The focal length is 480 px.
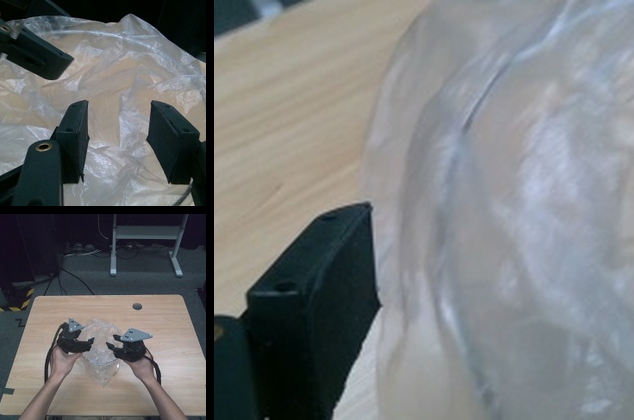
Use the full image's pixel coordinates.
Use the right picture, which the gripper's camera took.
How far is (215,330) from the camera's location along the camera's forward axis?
68 mm

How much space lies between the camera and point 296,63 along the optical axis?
0.382 meters

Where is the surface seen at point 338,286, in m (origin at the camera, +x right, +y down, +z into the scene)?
(-0.014, 0.013, 0.081)

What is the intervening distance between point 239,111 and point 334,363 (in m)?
0.319

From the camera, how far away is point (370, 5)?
413 mm

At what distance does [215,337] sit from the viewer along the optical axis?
6.7 cm

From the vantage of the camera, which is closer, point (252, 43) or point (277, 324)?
point (277, 324)

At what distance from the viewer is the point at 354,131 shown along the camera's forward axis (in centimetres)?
33.3

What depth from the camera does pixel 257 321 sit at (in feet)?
0.229

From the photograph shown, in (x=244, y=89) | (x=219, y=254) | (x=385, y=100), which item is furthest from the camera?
(x=244, y=89)

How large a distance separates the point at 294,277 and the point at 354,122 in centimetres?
27.6

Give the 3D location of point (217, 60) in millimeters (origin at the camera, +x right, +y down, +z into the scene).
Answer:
(-162, -118, 395)

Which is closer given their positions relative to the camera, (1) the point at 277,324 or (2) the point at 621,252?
(1) the point at 277,324

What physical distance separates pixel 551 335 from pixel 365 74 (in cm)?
23.6

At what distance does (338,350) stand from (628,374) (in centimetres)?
18.8

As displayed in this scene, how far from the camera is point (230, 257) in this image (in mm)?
290

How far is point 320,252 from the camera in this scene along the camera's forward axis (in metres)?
0.081
